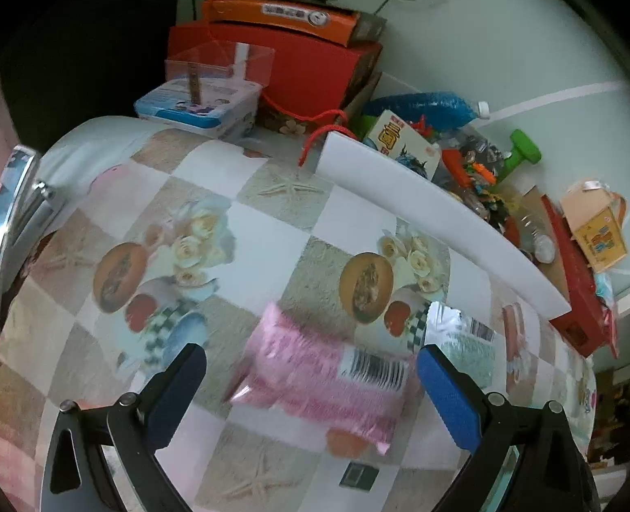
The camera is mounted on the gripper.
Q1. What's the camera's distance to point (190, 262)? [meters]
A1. 0.15 m

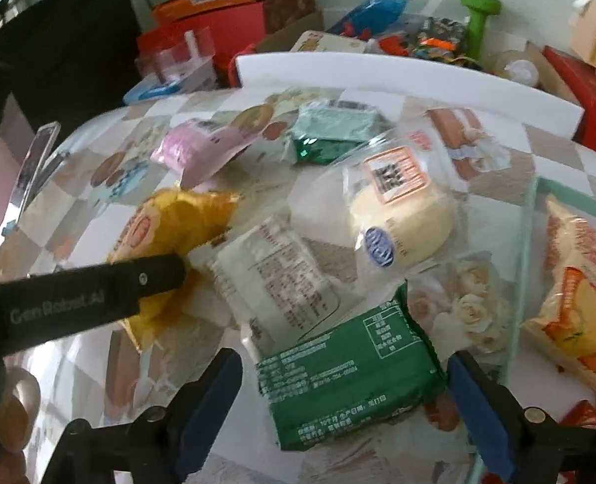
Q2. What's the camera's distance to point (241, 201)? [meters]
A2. 0.22 m

